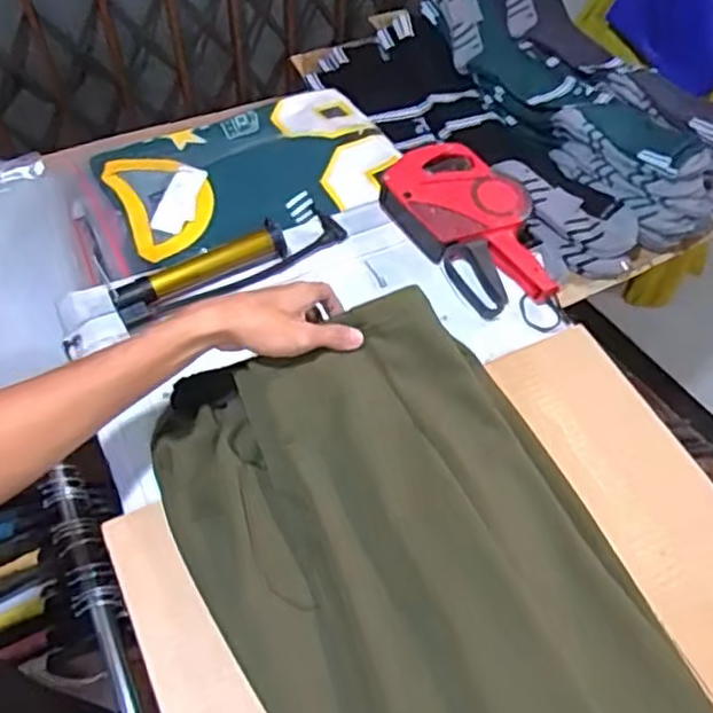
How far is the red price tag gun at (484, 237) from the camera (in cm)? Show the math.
Opposite edges: (403, 153), (559, 323)
Real size ≈ 25.7 cm
Size in pixels = √((559 - 403)² + (323 - 153)²) = 231 px
Focal length ≈ 720 px
Depth = focal length × real size / size in pixels = 720 × 25.7 / 231 = 80.1 cm
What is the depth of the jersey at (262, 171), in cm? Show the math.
Opposite edges: (118, 216), (385, 135)
Real size ≈ 36.2 cm
Size in pixels = √((385 - 118)² + (216 - 135)²) = 279 px
Depth = focal length × real size / size in pixels = 720 × 36.2 / 279 = 93.4 cm
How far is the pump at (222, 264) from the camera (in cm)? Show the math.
Opposite edges: (119, 317), (336, 221)
Real size ≈ 25.0 cm
Size in pixels = √((336 - 119)² + (317 - 221)²) = 237 px
Depth = focal length × real size / size in pixels = 720 × 25.0 / 237 = 75.9 cm
